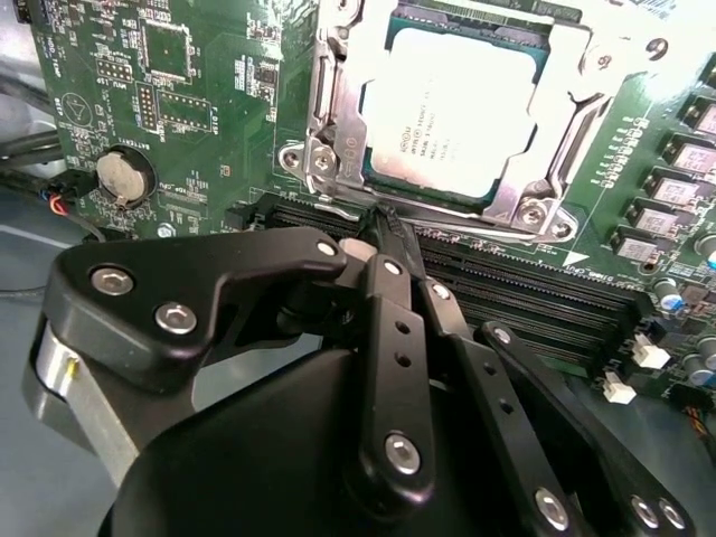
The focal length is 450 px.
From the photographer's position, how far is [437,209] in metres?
0.15

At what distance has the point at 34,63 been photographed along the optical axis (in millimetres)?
176

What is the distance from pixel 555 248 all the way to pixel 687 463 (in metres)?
0.09

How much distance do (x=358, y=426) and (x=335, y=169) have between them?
3.83 inches

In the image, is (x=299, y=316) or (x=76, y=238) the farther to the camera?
(x=76, y=238)

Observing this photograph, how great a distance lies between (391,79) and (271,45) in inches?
1.57

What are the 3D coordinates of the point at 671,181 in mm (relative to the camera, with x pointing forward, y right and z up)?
(125, 90, 24)

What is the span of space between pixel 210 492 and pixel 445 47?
115 millimetres

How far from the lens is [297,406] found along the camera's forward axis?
7.4 centimetres

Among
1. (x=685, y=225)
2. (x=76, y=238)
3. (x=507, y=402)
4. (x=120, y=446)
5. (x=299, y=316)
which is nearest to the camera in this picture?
(x=120, y=446)

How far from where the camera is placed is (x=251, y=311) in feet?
0.33

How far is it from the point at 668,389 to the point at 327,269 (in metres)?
0.16

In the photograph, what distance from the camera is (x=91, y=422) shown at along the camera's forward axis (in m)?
0.07

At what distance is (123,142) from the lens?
169 mm

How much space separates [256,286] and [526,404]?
2.75 inches

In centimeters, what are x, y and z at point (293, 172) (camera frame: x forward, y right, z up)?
(15.8, -2.2, 3.3)

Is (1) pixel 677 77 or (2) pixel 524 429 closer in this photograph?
(2) pixel 524 429

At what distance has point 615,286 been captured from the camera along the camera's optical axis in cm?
15.6

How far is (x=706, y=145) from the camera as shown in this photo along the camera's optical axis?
0.389ft

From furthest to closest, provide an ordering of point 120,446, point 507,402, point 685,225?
point 685,225
point 507,402
point 120,446

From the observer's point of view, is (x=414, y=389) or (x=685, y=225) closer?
(x=414, y=389)

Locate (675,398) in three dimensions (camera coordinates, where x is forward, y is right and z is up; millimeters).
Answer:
(177, 129, -54)

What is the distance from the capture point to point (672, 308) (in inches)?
5.72
